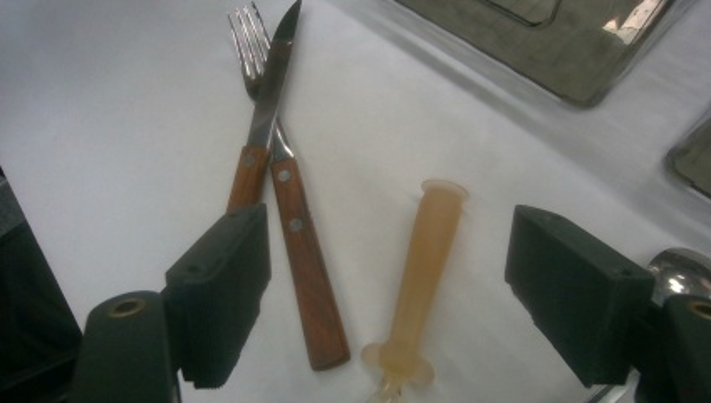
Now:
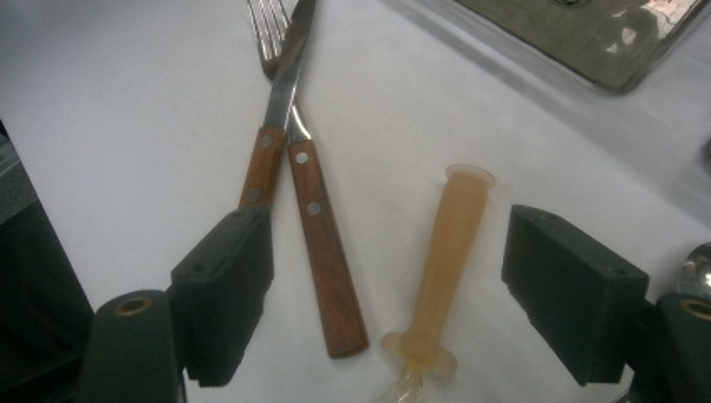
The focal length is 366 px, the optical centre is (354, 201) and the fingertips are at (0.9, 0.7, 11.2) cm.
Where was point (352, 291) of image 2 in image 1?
[334, 304]
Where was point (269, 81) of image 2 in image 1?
[252, 101]
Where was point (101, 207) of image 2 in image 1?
[88, 226]
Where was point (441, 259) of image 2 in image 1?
[418, 272]
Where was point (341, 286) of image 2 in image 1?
[322, 300]
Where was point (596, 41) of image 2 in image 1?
[561, 58]
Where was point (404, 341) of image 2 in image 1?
[383, 352]
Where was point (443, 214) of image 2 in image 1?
[420, 227]
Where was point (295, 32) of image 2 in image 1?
[277, 52]
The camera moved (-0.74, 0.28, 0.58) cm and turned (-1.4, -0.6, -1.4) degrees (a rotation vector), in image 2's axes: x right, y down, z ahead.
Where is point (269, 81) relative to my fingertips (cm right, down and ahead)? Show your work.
Match in image 1: (252, 101)
Lens distortion: small
Without the rotation = (252, 101) rotated by (1.4, 0.6, 1.4) degrees = (258, 89)
Parallax in x = 258 - 269 = -11 px
Pixels from centre = 258 - 354 = -96 px
Depth = (focal length · move right - pixels from centre · move ahead) / parallax = (366 · (-0.74) - (-96) · 0.58) / (-11) = (-270.84 - (-55.68)) / (-11) = -215.16 / (-11) = 19.6 cm
Right of the camera = (x - centre x) · depth / focal length = (269 - 354) · 19.6 / 366 = -4.6 cm
Down from the camera = (y - centre y) · depth / focal length = (81 - 201) · 19.6 / 366 = -6.4 cm
Offset = (right, down, depth) - fingertips = (-4.6, -6.4, 19.6) - (0.9, 0.7, 11.2) = (-5.5, -7.1, 8.4) cm
Between the fingers? no
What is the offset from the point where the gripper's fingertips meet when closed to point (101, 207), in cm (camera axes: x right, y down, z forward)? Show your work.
Match in image 1: (88, 226)
Lens distortion: small
Without the rotation = (88, 226) rotated by (1.4, 0.6, 1.4) degrees = (94, 210)
Parallax in x = 94 - 101 = -7 px, too small to triangulate
Depth ≈ 19.2 cm
Right of the camera ≈ -13.5 cm
Down from the camera ≈ 0.3 cm
Offset = (right, down, depth) - fingertips = (-13.5, 0.3, 19.2) - (0.9, 0.7, 11.2) = (-14.4, -0.4, 8.0) cm
Between the fingers? no
